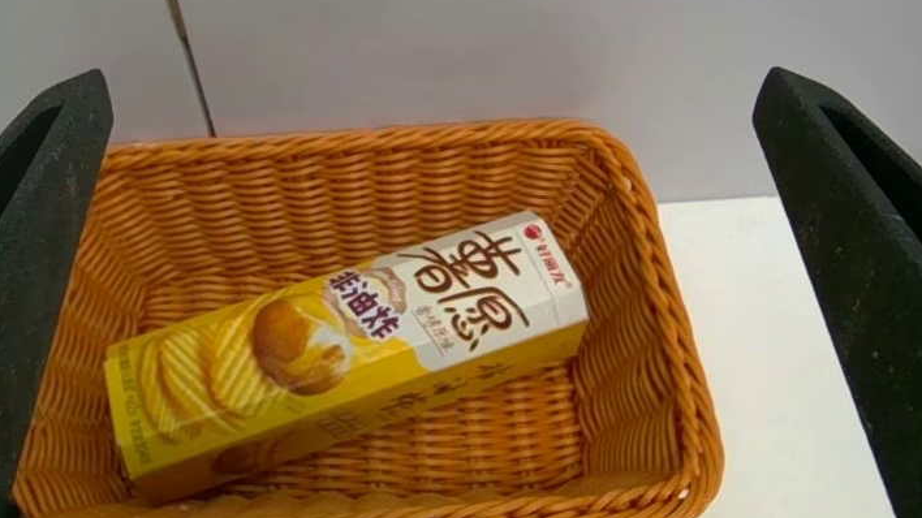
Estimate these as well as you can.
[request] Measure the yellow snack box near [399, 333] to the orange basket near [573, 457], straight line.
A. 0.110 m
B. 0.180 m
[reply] A.
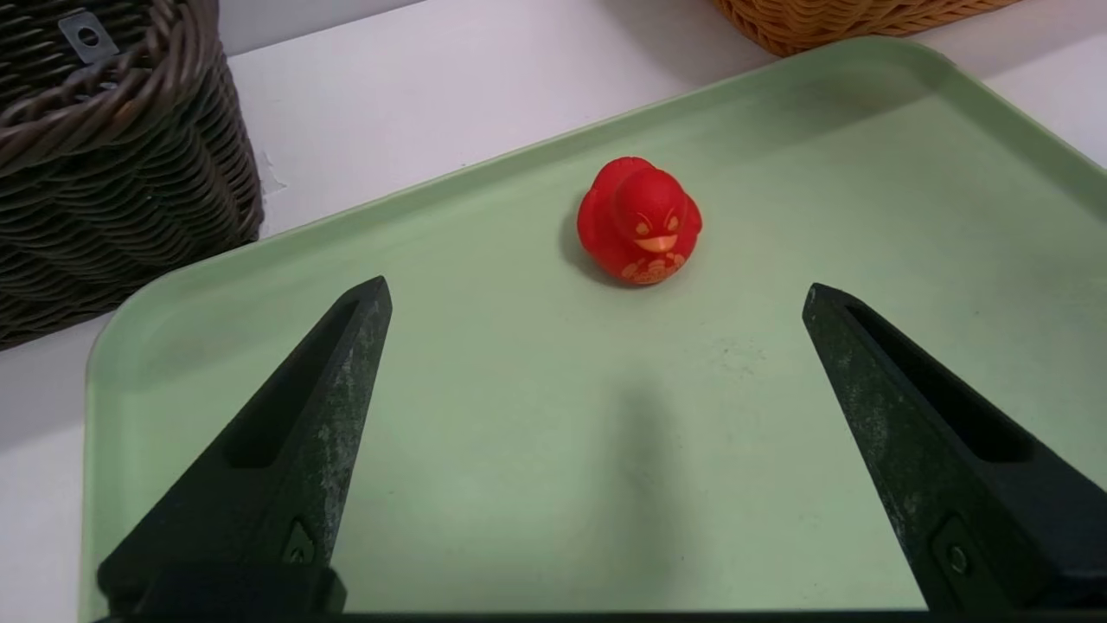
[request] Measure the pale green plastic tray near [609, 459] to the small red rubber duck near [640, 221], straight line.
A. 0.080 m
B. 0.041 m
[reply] A.
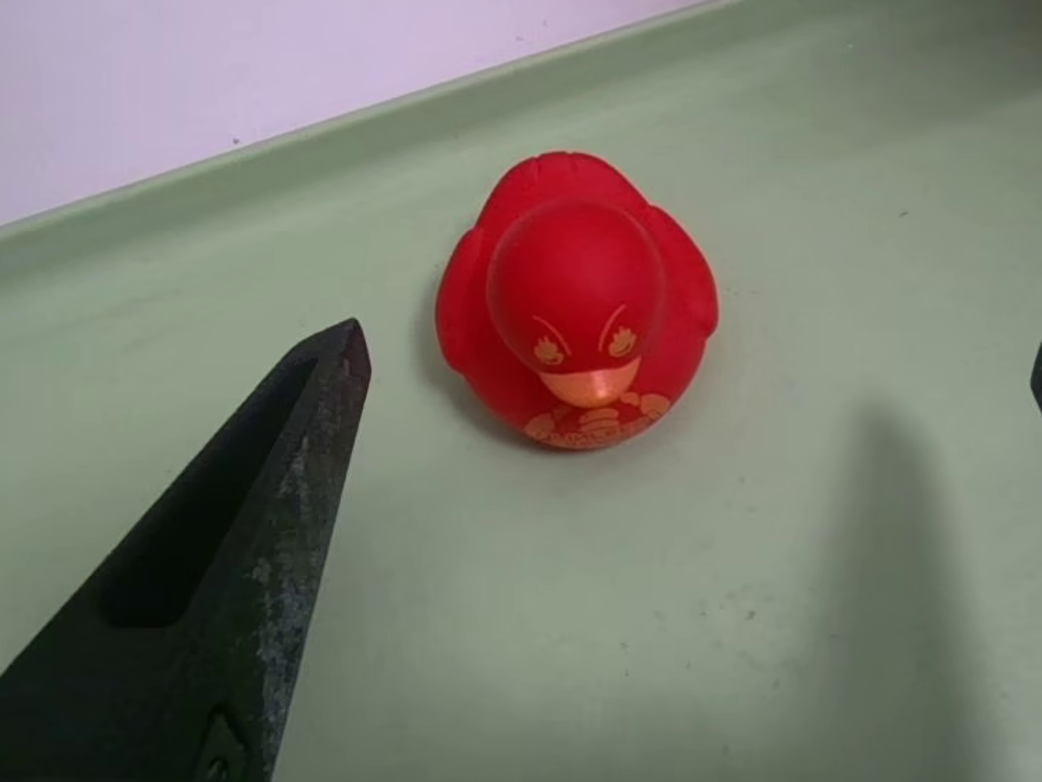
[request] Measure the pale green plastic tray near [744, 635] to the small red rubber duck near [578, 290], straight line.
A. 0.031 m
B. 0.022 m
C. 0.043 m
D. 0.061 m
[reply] D.
